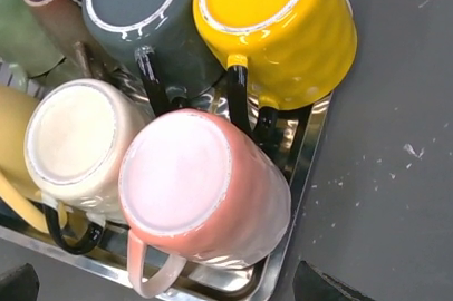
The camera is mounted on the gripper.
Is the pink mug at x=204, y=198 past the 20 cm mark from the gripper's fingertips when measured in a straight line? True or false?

false

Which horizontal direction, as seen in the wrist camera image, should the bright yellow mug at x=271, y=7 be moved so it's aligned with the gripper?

left

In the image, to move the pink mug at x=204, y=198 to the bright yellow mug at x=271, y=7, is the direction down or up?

up

